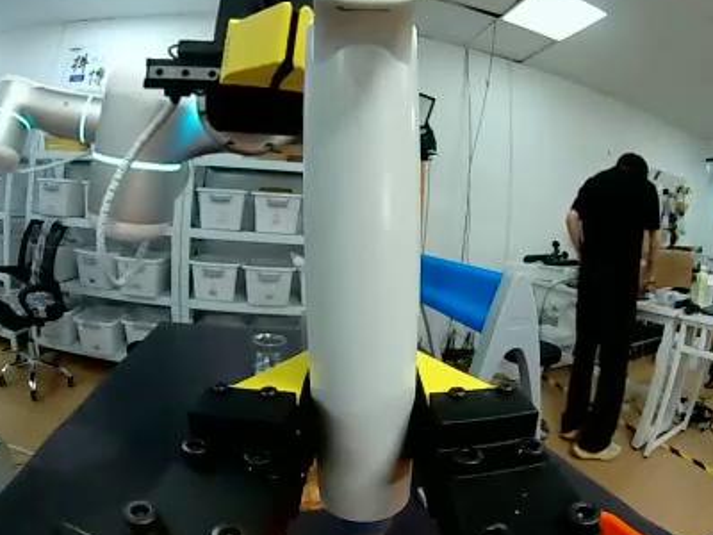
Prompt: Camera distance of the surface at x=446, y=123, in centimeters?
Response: 278.0 centimeters

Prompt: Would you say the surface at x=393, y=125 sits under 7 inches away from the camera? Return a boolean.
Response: True

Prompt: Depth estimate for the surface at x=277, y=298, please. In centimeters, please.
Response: 213.0 centimeters

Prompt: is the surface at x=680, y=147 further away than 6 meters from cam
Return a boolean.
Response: False

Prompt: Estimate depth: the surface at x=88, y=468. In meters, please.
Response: 0.323 meters

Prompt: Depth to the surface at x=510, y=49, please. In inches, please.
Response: 104.2 inches

